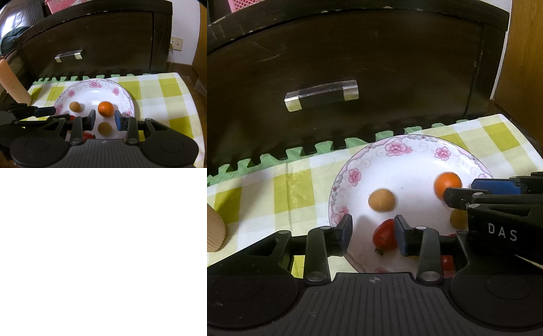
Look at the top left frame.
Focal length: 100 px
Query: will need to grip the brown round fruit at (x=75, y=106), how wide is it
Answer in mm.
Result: Probably around 28mm.
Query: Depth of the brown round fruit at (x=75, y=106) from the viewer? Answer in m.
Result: Looks like 0.207m.
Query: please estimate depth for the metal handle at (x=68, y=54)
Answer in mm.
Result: Depth: 243mm.
